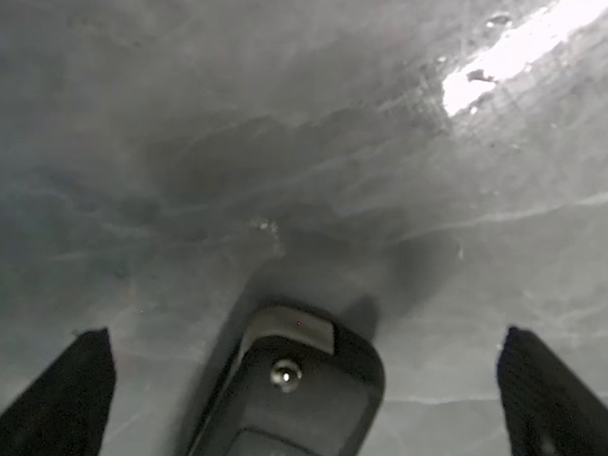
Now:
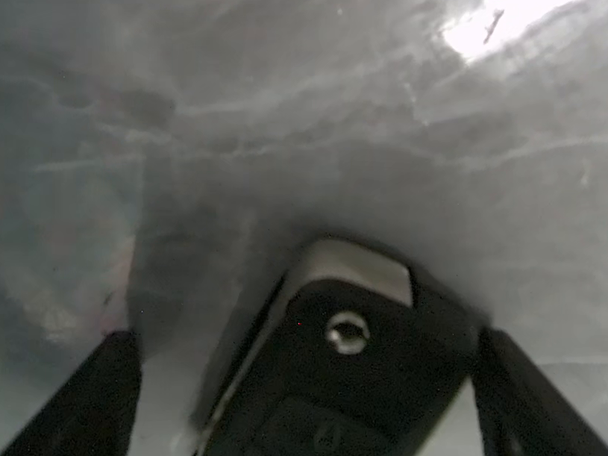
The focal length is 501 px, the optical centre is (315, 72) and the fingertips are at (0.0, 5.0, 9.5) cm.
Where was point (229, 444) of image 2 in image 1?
out of view
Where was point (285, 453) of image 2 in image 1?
out of view
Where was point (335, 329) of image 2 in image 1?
[277, 374]
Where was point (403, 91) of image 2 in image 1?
[324, 193]
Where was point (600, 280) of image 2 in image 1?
[484, 330]
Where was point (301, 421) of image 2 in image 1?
[254, 451]
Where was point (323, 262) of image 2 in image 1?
[268, 323]
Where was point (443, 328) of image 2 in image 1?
[358, 372]
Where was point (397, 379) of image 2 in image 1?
[326, 413]
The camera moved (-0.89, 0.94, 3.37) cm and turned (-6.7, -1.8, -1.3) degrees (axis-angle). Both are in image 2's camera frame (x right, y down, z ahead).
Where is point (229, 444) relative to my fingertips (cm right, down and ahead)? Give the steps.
Match in image 1: out of view, so can't triangulate
Depth ≈ 8.5 cm
Right of the camera ≈ -1.5 cm
Down from the camera ≈ 5.9 cm
From the fingertips = (right, down, depth) - fingertips = (-1.5, 5.9, 8.5) - (0.0, 5.0, 9.5) = (-1.5, 0.9, -1.0) cm
Would closing now pinch that exact spot? yes
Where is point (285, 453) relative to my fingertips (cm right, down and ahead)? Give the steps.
Match in image 1: out of view, so can't triangulate
Depth ≈ 8.4 cm
Right of the camera ≈ -0.5 cm
Down from the camera ≈ 6.0 cm
From the fingertips = (right, down, depth) - fingertips = (-0.5, 6.0, 8.4) - (0.0, 5.0, 9.5) = (-0.5, 1.0, -1.1) cm
Would closing now pinch that exact spot? yes
